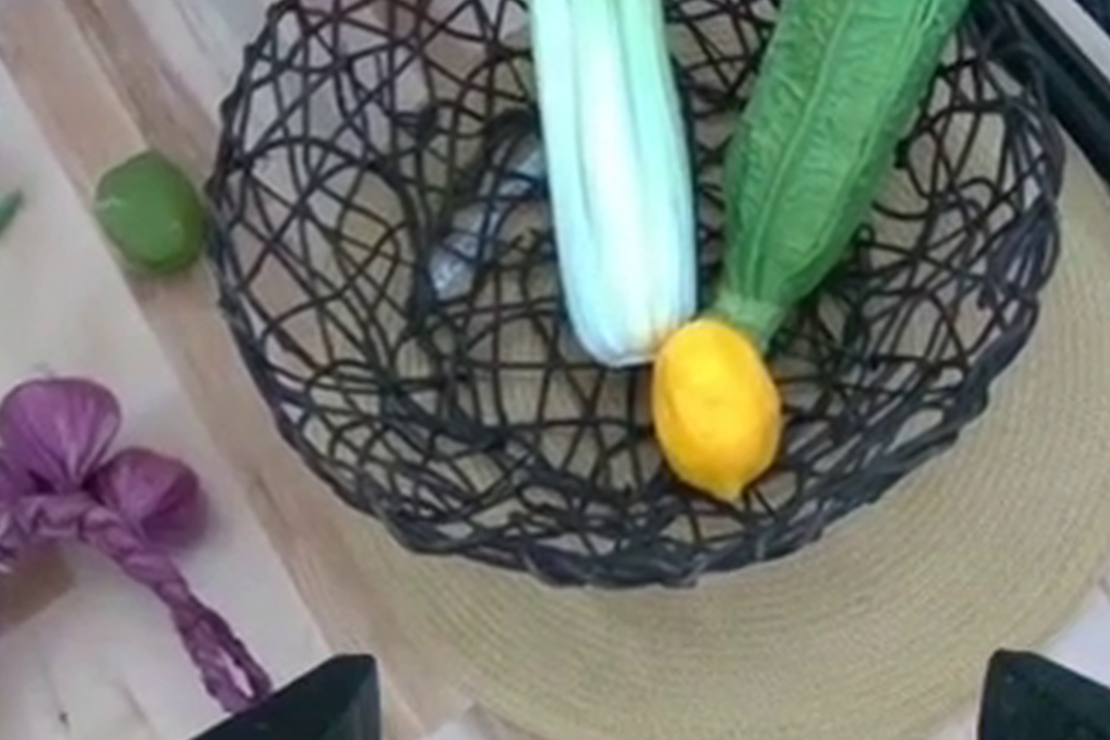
Q: The yellow lemon at (x=714, y=399), length end to end? Reply in plain English.
A: Estimated 6.8 cm.
Q: Ignore everything else; how wide is the yellow lemon at (x=714, y=399)? Reply in plain English.
A: About 4.8 cm.
Q: Work out how far the yellow lemon at (x=714, y=399) is from the camera's viewpoint. Reply in plain English.
A: Roughly 43.0 cm from the viewpoint.
